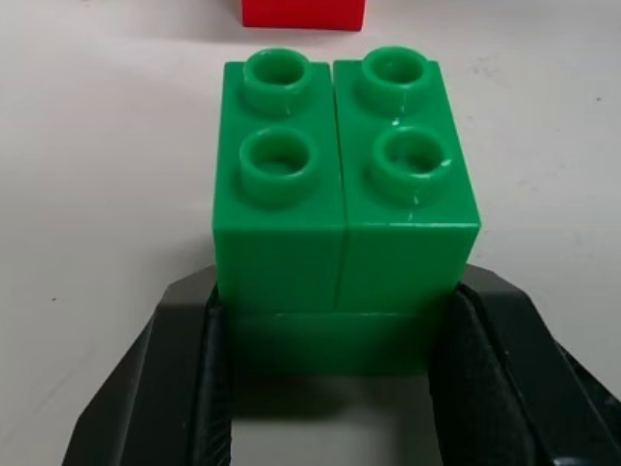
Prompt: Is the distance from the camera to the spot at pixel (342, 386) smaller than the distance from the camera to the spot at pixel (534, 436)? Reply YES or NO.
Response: NO

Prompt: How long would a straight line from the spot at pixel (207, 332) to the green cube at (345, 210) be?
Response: roughly 24 millimeters

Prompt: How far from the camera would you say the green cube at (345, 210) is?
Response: roughly 75 millimeters

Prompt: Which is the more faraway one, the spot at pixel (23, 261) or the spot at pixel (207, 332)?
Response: the spot at pixel (23, 261)

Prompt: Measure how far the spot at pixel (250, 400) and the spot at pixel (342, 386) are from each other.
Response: roughly 14 millimeters

